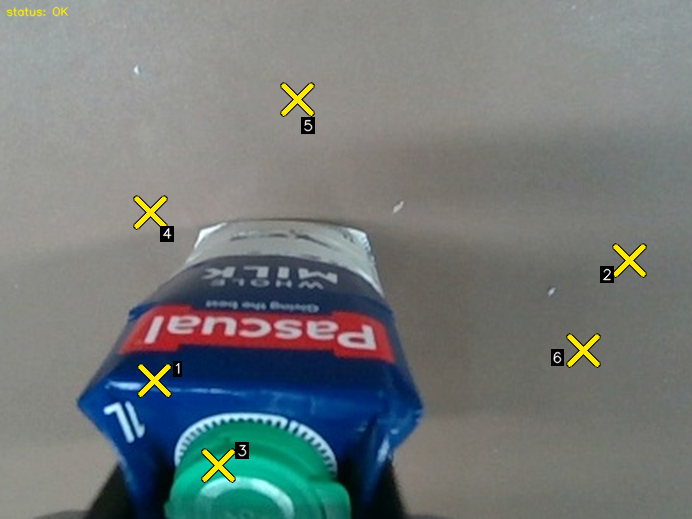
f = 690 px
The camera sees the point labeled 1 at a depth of 12.8 cm.
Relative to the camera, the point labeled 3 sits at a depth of 12.3 cm.
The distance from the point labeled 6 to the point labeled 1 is 25.7 cm.
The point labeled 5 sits 29.9 cm from the camera.
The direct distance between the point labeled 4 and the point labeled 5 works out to 8.3 cm.
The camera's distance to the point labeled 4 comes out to 30.5 cm.
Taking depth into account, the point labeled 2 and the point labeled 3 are 25.9 cm apart.
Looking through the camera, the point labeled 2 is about 32.7 cm away.
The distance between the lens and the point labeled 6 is 33.6 cm.
